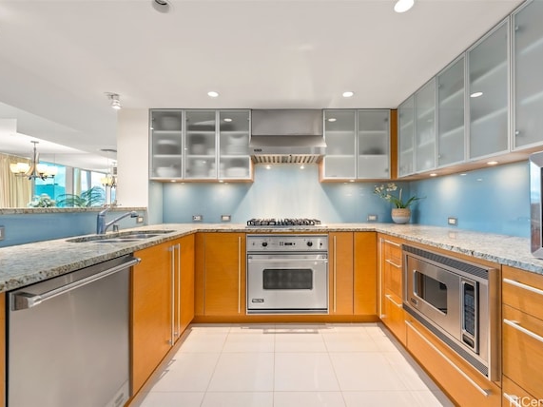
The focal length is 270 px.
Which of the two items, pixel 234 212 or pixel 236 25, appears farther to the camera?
pixel 234 212

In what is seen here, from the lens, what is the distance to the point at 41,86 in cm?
261

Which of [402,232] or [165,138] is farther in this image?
[165,138]

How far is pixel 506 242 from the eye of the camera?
5.17 ft

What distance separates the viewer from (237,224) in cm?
316

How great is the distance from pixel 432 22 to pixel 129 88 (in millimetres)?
2469

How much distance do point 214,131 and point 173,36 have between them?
1352mm

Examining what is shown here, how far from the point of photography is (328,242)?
2.66 m

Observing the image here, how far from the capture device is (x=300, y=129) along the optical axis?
3021 millimetres

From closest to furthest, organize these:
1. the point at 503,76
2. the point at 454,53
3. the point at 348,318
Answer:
the point at 503,76 < the point at 454,53 < the point at 348,318

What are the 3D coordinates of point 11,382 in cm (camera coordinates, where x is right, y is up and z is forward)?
(-80, -55, 88)

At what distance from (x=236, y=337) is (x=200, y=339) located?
1.02 feet

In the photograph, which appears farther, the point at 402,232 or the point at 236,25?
the point at 402,232

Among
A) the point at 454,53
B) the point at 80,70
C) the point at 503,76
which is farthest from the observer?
the point at 80,70

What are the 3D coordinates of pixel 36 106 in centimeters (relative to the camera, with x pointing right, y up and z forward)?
(-267, 110, 323)

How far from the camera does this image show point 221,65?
210cm

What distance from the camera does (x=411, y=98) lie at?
103 inches

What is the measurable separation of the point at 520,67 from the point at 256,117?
2.24m

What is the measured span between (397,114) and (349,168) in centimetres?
81

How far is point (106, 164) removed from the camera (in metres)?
8.01

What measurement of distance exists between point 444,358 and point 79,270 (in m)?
1.93

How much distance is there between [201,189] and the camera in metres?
3.42

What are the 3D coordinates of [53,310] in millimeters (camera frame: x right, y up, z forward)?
(-804, -397, 1047)
